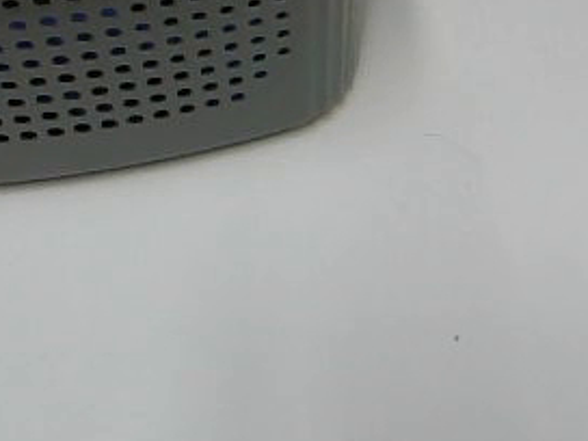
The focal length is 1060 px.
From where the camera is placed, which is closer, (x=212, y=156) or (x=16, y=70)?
(x=16, y=70)

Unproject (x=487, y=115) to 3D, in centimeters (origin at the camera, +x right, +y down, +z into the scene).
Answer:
(8.4, -4.5, 45.8)

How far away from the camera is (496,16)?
1.609 ft

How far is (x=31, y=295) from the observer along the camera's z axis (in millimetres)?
422

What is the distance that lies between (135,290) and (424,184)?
0.124m

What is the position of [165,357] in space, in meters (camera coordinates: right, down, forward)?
(-0.047, 0.050, 0.404)

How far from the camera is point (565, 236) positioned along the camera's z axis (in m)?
0.423

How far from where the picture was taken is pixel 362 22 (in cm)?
49.3

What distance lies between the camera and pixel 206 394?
0.396 metres

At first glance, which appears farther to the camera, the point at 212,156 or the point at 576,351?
the point at 212,156

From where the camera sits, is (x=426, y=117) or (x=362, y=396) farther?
(x=426, y=117)

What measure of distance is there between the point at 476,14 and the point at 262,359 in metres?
0.198

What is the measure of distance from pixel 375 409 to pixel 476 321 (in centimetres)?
5.2

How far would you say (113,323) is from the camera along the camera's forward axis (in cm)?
41.3

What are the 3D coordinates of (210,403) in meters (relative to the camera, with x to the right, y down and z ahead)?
(-0.029, 0.064, 0.393)

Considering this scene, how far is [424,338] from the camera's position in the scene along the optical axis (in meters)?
0.401

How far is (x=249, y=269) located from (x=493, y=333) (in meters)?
0.097

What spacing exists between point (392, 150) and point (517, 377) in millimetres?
111

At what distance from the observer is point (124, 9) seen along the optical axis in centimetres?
36.6

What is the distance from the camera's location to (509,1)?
19.49 inches

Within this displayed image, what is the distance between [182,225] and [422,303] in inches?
4.00
